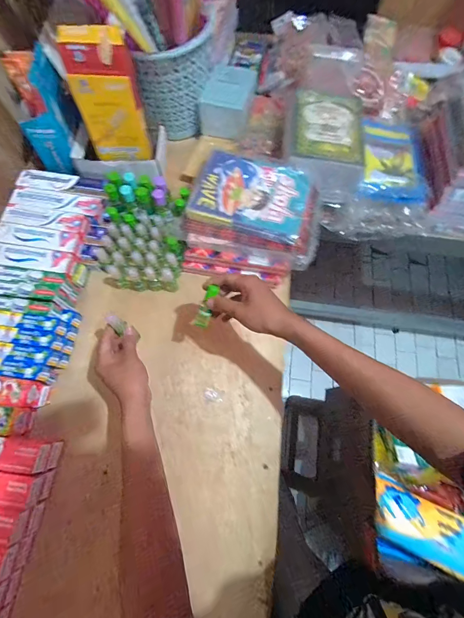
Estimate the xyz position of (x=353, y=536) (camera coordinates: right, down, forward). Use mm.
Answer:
(208, 391, 508)

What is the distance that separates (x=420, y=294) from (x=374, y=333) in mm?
299

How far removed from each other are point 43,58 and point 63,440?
0.707 m

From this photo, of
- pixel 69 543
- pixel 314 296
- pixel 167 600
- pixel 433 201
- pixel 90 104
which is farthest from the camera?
pixel 314 296

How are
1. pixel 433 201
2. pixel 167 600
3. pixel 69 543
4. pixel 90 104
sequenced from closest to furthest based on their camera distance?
pixel 167 600 → pixel 69 543 → pixel 90 104 → pixel 433 201

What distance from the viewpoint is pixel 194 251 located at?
1.954ft

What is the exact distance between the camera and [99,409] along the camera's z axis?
550 millimetres

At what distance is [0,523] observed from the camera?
42.8cm

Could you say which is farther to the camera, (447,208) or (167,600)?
(447,208)

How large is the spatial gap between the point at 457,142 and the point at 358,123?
19.8cm

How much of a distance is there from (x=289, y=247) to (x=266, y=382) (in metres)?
0.262

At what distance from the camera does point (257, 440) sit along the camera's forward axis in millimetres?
540

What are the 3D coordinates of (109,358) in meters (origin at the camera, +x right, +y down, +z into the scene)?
(-0.197, 0.080, 0.479)

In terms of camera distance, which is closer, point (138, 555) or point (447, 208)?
point (138, 555)

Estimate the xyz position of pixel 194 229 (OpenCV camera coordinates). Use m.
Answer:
(-0.072, -0.154, 0.573)

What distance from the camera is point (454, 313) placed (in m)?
1.398

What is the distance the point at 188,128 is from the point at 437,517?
997 millimetres

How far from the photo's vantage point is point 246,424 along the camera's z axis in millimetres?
549

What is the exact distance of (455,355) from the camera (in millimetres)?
1381

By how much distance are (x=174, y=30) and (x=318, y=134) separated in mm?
353

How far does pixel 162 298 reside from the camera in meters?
0.674

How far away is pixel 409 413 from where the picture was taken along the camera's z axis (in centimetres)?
32.1

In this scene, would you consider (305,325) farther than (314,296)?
No
